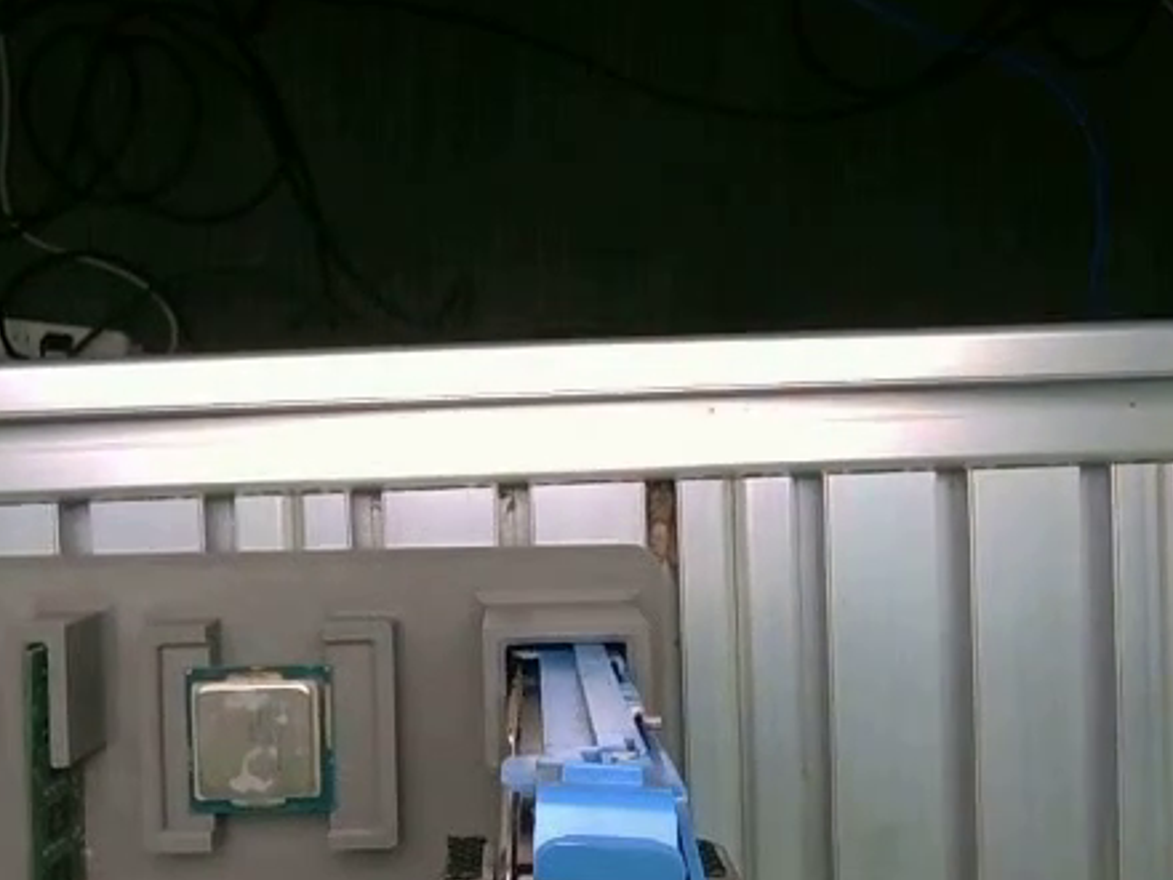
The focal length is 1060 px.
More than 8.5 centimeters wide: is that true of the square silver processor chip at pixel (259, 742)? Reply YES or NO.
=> NO
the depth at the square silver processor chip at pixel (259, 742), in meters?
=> 0.266 meters
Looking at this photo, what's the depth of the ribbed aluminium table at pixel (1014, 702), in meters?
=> 0.289 meters
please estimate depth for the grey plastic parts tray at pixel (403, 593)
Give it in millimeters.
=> 278 millimeters
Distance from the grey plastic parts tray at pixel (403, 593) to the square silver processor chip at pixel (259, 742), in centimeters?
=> 5.2 centimeters
